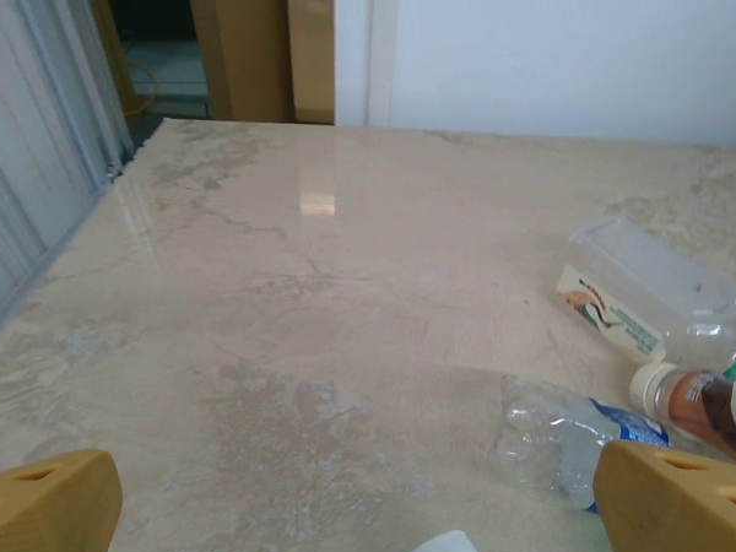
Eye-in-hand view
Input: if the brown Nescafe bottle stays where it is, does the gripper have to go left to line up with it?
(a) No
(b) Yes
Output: a
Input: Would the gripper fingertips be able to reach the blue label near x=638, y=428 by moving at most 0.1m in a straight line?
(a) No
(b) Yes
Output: a
